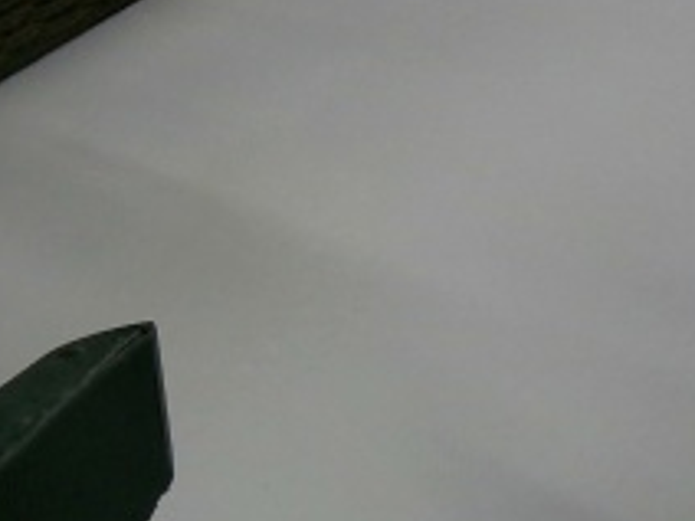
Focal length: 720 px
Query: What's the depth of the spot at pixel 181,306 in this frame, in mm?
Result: 227 millimeters.
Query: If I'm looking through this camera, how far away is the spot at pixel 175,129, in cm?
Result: 31.7 centimeters.
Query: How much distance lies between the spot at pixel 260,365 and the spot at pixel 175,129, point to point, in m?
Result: 0.152 meters.
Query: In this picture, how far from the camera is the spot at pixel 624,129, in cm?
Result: 22.4 centimeters.
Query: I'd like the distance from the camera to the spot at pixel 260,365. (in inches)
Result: 7.8 inches.
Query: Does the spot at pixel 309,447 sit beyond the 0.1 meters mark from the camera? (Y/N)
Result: Y.
